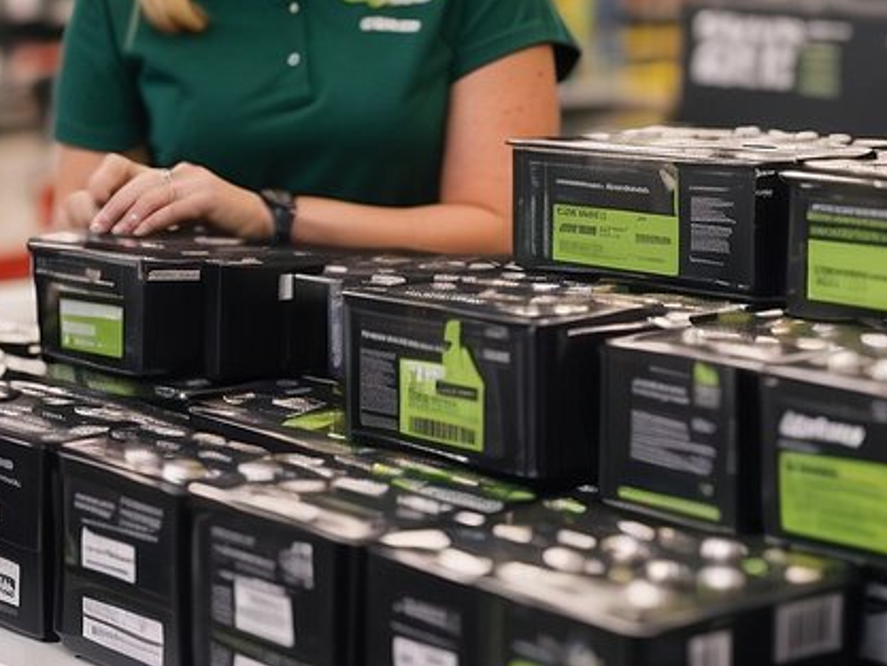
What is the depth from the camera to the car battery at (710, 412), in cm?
173.7
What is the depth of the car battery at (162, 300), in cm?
229.5
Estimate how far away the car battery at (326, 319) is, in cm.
231.4
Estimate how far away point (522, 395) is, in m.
1.898
